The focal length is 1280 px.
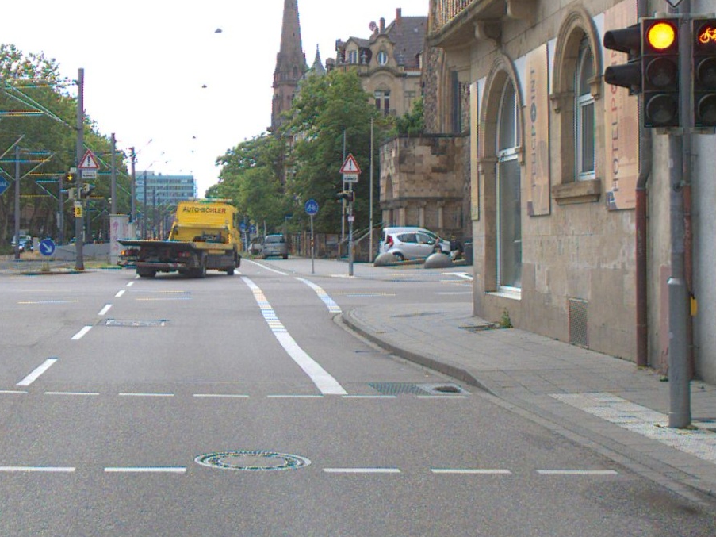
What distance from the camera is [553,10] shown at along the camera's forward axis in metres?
17.4

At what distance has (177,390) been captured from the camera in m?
12.3

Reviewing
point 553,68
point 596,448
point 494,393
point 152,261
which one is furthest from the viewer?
point 152,261

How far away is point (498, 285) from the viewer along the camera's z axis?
2146 cm

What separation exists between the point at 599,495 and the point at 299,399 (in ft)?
15.7

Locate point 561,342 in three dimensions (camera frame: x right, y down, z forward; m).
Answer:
(2.58, 0.89, 16.80)

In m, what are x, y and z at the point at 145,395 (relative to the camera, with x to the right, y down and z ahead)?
(-1.98, 1.13, 11.83)

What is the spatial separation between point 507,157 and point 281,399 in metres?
9.95

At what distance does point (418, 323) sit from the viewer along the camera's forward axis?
21629 millimetres

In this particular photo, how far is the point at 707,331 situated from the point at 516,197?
28.3 ft

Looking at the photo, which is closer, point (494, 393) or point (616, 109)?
point (494, 393)

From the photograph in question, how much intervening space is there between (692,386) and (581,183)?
4007 mm

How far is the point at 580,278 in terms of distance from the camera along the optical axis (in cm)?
1652

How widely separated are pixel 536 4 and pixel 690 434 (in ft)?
30.7

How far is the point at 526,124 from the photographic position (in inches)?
743

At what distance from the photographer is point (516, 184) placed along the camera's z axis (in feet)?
70.7

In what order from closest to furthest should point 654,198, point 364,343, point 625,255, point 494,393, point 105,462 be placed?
point 105,462, point 494,393, point 654,198, point 625,255, point 364,343

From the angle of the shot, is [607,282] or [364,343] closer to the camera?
[607,282]

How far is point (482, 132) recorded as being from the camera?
70.5ft

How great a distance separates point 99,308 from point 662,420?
55.9 ft

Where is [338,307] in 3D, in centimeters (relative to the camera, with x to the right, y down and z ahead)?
(-42, 78, 2737)

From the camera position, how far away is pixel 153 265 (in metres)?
40.9

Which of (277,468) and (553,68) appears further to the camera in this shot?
(553,68)
